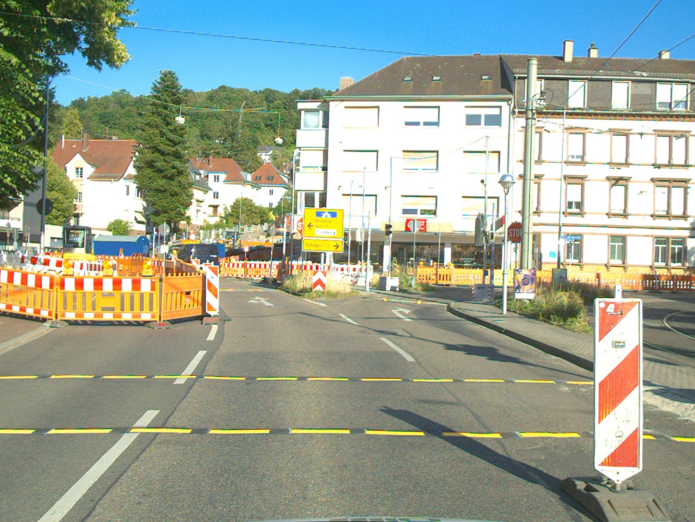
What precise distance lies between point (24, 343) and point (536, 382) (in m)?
8.66

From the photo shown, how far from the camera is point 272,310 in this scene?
1988cm

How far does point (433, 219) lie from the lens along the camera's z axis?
1915 inches

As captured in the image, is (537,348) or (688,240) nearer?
(537,348)

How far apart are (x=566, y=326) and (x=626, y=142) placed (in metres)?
36.3

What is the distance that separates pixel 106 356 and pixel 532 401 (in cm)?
632

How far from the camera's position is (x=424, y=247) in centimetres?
5085

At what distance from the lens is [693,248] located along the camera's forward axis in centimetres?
4762

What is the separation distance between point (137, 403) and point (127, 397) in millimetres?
338

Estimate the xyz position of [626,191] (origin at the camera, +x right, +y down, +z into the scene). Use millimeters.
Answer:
(19034, -4518, 47765)

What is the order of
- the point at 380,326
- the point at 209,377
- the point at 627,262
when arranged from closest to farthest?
the point at 209,377, the point at 380,326, the point at 627,262

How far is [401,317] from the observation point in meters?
18.6

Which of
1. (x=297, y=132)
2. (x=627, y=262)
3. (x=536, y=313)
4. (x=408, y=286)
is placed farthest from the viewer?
(x=297, y=132)

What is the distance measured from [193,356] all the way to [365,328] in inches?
219

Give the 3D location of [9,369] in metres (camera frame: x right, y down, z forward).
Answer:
(-4.63, 1.41, 9.62)

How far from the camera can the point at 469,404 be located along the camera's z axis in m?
7.46

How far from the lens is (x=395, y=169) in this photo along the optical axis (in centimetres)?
4911

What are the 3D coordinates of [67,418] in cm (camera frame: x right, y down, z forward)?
(-262, 141, 659)

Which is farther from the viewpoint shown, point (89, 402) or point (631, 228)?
point (631, 228)

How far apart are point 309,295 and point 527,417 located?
19.7 metres

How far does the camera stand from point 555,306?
57.5 feet

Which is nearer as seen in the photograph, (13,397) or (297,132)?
(13,397)

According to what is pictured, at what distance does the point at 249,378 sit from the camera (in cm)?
883
